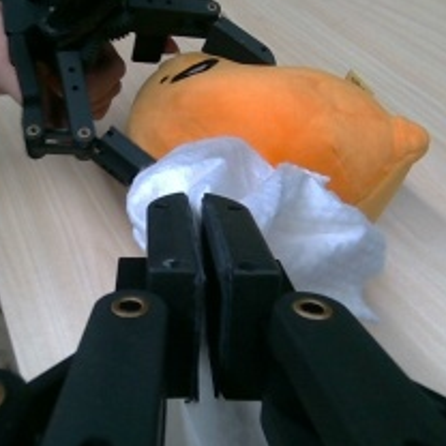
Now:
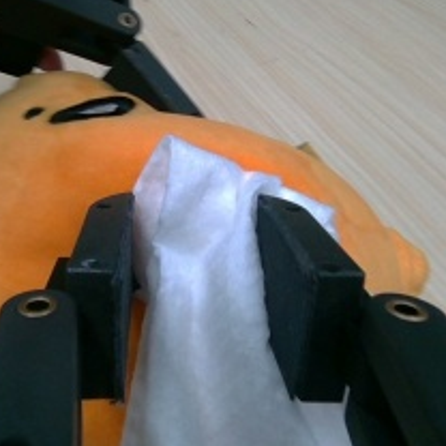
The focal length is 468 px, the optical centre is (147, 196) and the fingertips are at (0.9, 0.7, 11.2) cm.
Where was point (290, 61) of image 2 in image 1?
[356, 16]
